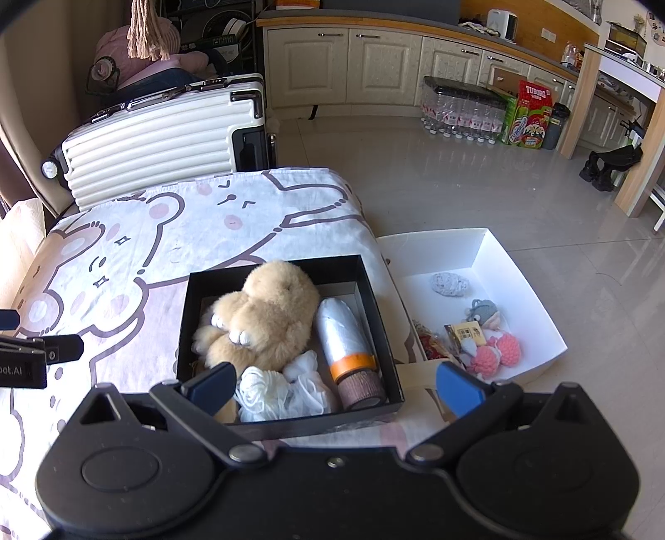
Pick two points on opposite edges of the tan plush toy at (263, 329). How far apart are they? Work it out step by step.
Actual span ≈ 9.5 cm
Edges: (232, 291), (290, 362)
Span in pixels = sqrt((290 - 232)^2 + (362 - 291)^2) = 92 px
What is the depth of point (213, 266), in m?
0.425
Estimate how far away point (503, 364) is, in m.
0.496
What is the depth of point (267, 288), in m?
0.305
